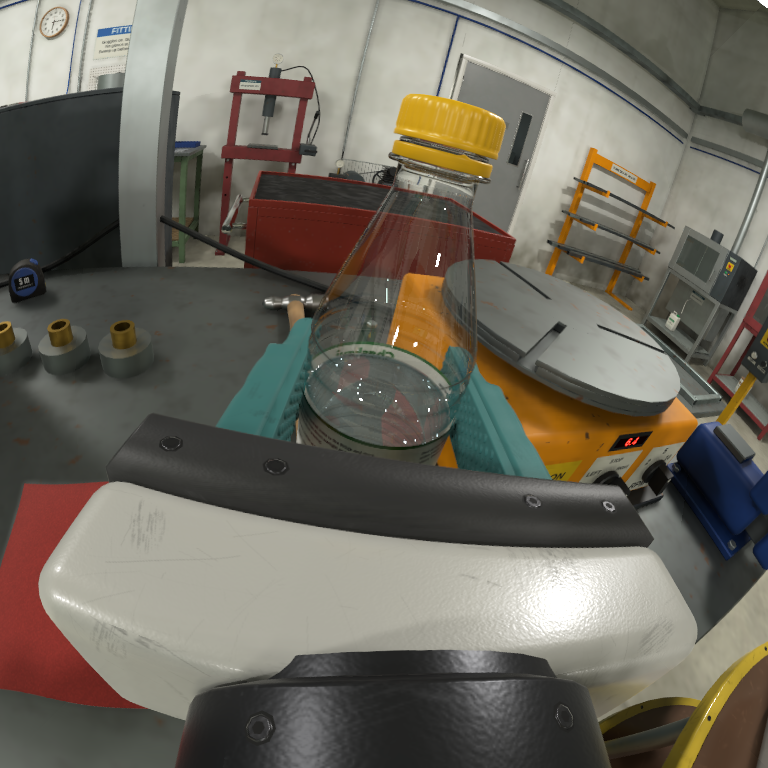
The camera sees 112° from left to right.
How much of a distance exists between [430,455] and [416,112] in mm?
113

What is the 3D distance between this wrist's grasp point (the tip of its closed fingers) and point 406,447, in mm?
65

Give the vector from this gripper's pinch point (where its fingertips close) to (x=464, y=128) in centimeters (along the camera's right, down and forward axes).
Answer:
(2.2, -5.3, -10.0)

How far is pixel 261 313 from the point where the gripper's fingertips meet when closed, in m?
0.45

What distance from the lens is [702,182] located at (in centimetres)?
341.4

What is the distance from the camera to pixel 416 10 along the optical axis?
229.3 cm

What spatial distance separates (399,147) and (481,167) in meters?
0.02

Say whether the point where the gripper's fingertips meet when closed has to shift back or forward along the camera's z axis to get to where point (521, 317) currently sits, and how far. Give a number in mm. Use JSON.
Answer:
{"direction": "forward", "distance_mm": 175}

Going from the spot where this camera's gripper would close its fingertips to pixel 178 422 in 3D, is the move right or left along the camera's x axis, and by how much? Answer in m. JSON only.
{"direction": "left", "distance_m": 0.040}

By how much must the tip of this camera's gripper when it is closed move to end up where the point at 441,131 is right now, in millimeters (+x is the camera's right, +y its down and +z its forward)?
(16, -52, -99)

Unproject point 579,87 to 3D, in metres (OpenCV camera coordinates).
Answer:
(2.061, -3.125, 2.948)

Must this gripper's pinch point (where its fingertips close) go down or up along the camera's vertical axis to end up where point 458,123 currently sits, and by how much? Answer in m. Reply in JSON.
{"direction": "up", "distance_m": 0.054}

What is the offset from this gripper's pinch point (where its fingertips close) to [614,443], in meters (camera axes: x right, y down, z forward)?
(0.211, 0.067, 0.127)

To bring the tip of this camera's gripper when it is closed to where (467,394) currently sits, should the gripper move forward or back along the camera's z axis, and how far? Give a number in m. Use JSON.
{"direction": "back", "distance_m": 0.042}

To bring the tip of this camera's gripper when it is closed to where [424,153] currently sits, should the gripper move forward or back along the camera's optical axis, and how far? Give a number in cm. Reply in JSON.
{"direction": "back", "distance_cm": 9.4}

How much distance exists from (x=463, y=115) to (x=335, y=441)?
10.8 cm

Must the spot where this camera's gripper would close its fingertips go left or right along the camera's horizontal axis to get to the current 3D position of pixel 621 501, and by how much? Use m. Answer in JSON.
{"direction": "right", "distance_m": 0.057}

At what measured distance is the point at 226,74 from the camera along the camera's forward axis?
7.703ft

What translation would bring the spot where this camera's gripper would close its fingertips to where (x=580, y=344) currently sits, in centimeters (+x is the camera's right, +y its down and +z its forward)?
(19.1, -2.5, 16.1)

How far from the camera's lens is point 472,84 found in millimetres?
2807
